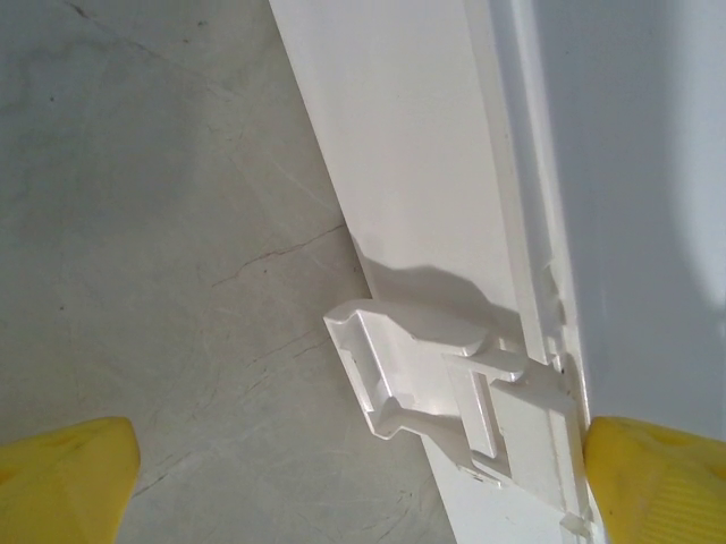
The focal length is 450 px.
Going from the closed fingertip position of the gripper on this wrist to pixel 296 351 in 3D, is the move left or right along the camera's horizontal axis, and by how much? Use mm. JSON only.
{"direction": "left", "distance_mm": 19}

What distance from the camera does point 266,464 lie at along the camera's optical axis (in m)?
0.132

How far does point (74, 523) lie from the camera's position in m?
0.074

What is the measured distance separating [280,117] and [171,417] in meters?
0.082

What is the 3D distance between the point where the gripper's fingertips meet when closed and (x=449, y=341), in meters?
0.030

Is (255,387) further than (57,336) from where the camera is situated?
Yes

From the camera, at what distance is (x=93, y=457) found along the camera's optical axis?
79mm

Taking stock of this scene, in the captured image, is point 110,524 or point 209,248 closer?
point 110,524

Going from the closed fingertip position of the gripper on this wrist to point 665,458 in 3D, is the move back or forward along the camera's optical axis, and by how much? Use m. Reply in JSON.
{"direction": "back", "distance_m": 0.022}

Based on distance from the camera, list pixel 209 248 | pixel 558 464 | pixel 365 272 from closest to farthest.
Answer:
pixel 558 464 → pixel 209 248 → pixel 365 272

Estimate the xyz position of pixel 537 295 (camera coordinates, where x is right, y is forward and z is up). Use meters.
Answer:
(0.035, 0.087, -0.004)

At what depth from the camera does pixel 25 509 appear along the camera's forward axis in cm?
6.4

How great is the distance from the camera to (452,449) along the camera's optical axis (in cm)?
12.1

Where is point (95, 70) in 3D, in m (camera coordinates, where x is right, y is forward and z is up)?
(-0.054, 0.091, 0.042)

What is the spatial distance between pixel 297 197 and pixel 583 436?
90 mm

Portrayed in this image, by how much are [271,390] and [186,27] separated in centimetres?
9.5

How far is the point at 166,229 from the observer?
4.12 inches

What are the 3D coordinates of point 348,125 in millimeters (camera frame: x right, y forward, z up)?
(-2, 113, 38)

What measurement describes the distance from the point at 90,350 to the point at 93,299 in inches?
0.46

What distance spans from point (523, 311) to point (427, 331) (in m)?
0.025

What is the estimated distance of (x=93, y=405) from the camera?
102mm

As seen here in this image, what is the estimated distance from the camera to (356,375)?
132mm

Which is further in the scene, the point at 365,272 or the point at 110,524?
the point at 365,272

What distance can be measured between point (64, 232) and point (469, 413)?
9.8 cm

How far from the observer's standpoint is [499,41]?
0.234ft

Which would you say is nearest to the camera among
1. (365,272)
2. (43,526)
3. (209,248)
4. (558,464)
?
(43,526)

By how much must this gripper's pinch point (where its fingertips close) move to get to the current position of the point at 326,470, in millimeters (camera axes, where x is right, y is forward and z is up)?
(-11, 53, -30)
